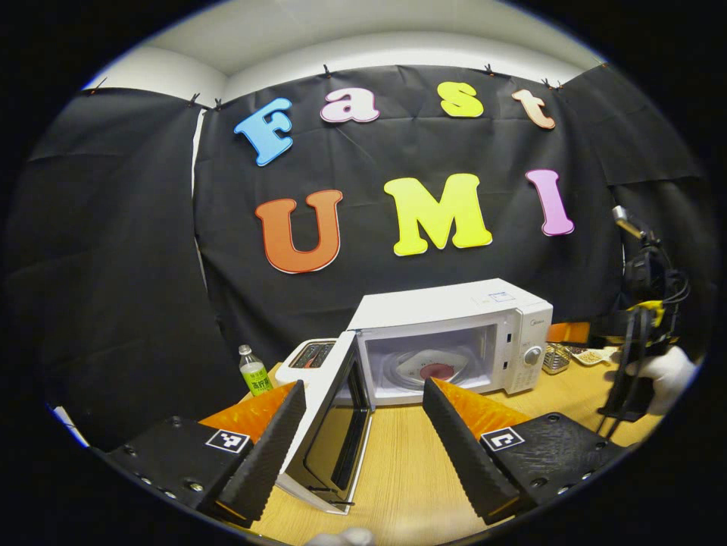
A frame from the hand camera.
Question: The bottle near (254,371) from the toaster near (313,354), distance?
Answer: 14.3 cm

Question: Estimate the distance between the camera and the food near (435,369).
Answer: 50.7 cm

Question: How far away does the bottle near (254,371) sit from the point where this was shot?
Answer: 44.9 cm

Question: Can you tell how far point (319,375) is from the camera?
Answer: 28.1 cm

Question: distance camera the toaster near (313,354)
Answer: 49.2 cm

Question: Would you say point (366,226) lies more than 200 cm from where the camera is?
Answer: No

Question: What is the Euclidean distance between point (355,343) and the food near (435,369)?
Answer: 24.7 cm

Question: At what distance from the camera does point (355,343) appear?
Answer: 38.9 cm

